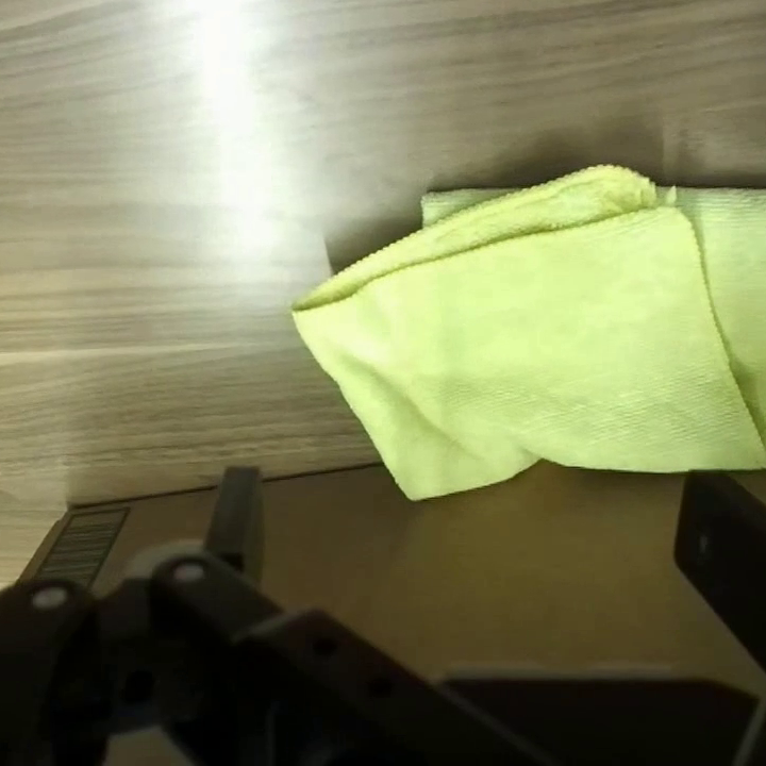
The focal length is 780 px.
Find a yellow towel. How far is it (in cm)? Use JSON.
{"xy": [570, 331], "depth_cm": 32.3}
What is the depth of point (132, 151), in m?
0.342
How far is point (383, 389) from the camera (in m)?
0.346
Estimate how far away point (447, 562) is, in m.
0.333
